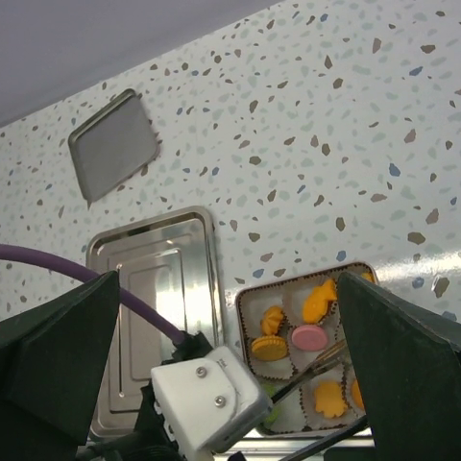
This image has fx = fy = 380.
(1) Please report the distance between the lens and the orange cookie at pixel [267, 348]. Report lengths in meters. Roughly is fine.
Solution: 0.48m
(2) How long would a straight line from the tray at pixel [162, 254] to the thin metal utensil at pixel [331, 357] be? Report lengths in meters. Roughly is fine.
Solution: 0.32m
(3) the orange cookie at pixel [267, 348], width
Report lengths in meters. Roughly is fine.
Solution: 0.04m
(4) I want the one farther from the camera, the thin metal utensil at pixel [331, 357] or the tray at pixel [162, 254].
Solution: the tray
